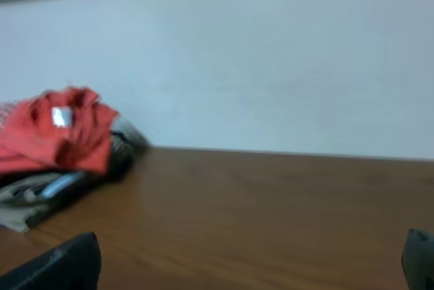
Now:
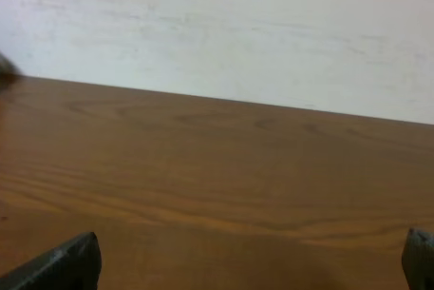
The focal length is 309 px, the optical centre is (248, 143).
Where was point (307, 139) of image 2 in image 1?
[428, 194]
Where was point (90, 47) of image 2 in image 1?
[205, 118]
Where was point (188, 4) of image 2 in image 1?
[290, 71]
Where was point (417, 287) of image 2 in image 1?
on the gripper
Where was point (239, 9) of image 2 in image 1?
[340, 69]
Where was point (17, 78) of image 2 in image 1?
[148, 149]
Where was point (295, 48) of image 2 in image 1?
[403, 99]
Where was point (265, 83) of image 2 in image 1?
[372, 136]
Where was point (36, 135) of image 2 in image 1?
[168, 201]
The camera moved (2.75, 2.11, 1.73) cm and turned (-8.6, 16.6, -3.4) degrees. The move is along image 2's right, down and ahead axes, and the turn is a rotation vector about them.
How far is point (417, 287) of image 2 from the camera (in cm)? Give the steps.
Same point in image 1: it moves with the camera, so can't triangulate
Depth by eye ≈ 8.8 cm
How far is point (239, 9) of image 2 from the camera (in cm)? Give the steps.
Same point in image 1: (340, 69)
Lens distortion: small
Corrected for the turn = (340, 69) rotated by (8.6, -16.6, 3.4) degrees = (255, 25)
Disparity in x = 255 - 239 = 16 px
Pixels from centre = 255 - 248 = 7 px
Depth = (focal length · move right - pixels from centre · move ahead) / disparity = (309 · 2.75 - 7 · 1.73) / 16 = (849.75 - 12.11) / 16 = 837.64 / 16 = 52.4 cm
